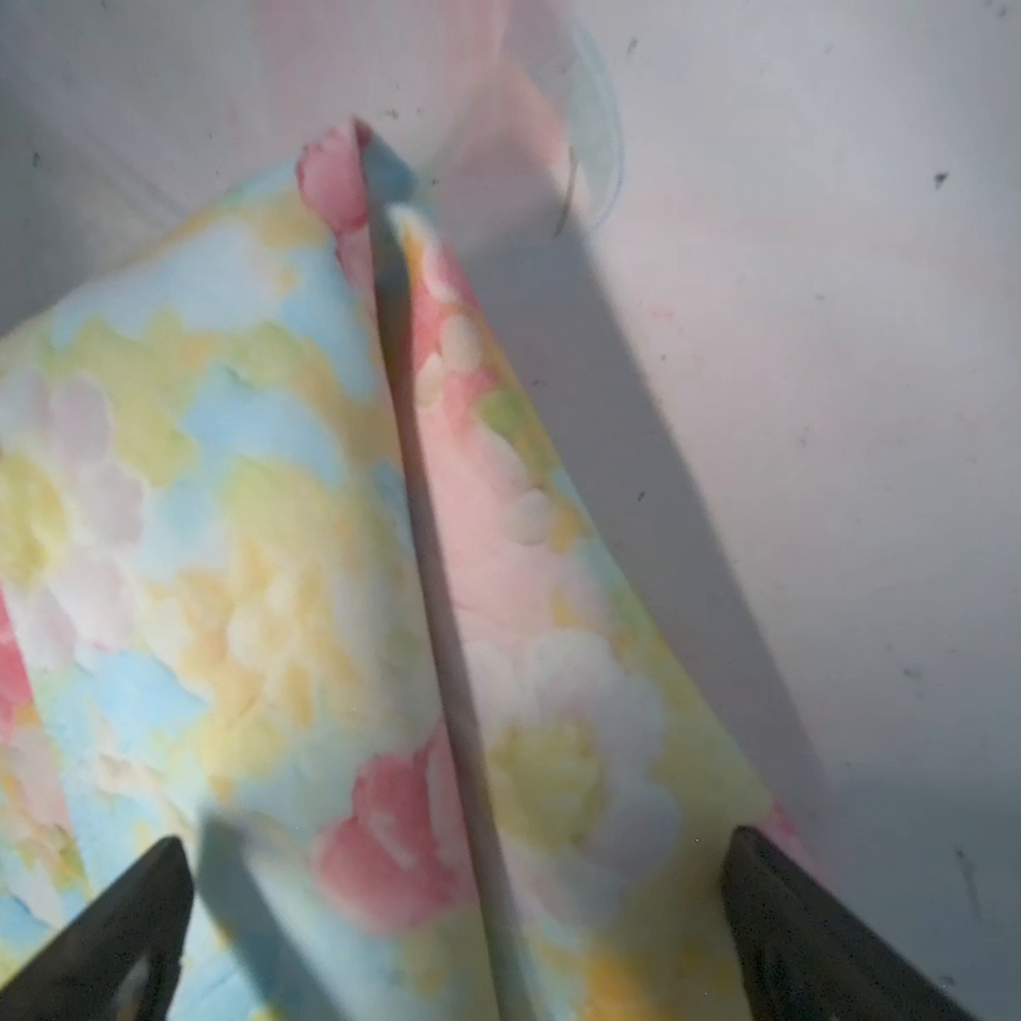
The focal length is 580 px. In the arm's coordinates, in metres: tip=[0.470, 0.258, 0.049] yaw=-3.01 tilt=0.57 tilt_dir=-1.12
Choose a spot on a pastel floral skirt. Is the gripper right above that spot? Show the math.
Pastel floral skirt: at (203, 579)
Going straight down, the gripper lands at: (439, 862)
Offset right in the image ~ -0.036 m
Offset up in the image ~ 0.043 m
Image right, in the arm's axes = (cos(yaw), sin(yaw)) = (cos(-3.01), sin(-3.01)) = (-0.991, -0.131)
Image up, in the arm's axes = (-sin(yaw), cos(yaw)) = (0.131, -0.991)
Move = offset right * image right + offset up * image up = -0.036 * (-0.991, -0.131) + 0.043 * (0.131, -0.991) = (0.041, -0.038) m
Goal = tip + move = (0.470, 0.258) + (0.041, -0.038) = (0.511, 0.220) m
Length of the move = sqrt(0.041**2 + (-0.038)**2) = 0.056 m
Lined up (within 0.02 m)? 0.056 >= 0.02, so no
